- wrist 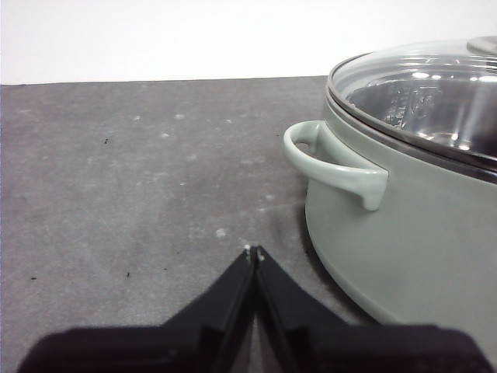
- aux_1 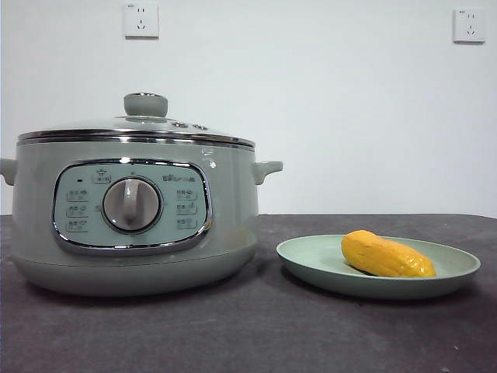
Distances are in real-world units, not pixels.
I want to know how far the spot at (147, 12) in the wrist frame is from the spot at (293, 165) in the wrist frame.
23.7 inches

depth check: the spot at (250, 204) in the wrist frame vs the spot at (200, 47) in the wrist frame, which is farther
the spot at (200, 47) in the wrist frame

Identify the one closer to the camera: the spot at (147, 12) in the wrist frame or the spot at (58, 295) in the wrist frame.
the spot at (58, 295) in the wrist frame

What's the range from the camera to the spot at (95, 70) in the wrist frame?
27.8 inches

